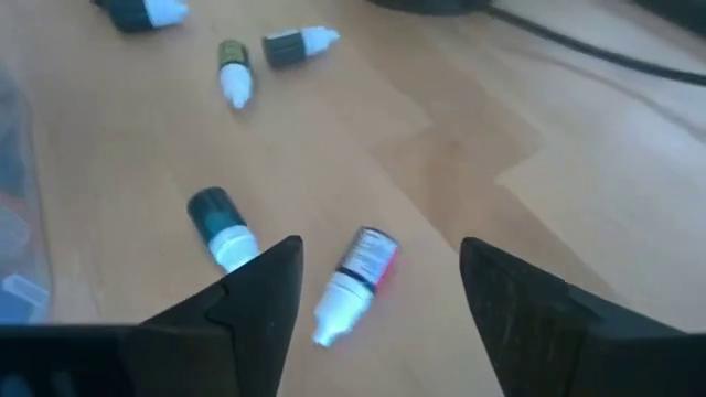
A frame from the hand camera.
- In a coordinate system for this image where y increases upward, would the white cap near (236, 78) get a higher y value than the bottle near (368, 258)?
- Yes.
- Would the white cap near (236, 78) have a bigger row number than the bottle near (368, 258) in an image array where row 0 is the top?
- No.
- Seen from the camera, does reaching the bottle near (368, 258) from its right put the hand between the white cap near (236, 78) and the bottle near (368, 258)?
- No.
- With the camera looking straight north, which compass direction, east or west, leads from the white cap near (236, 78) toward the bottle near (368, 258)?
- East.
